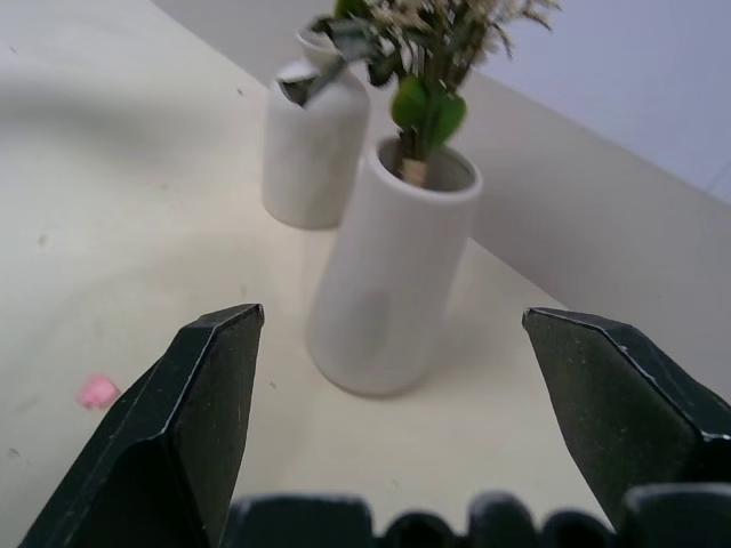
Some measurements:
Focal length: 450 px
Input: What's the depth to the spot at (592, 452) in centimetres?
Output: From the lens, the spot at (592, 452) is about 7.8 cm away.
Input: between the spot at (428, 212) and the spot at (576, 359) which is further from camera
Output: Between the spot at (428, 212) and the spot at (576, 359), the greater distance from the camera belongs to the spot at (428, 212).
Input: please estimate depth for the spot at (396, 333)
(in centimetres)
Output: The spot at (396, 333) lies at roughly 24.0 cm from the camera.
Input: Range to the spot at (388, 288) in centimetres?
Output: The depth of the spot at (388, 288) is 22.3 cm.
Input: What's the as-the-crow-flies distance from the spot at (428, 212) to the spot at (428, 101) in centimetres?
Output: As the crow flies, the spot at (428, 212) to the spot at (428, 101) is 5.3 cm.
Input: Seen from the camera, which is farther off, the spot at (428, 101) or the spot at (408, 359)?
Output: Checking the spot at (428, 101) against the spot at (408, 359), the farther from the camera turns out to be the spot at (408, 359).
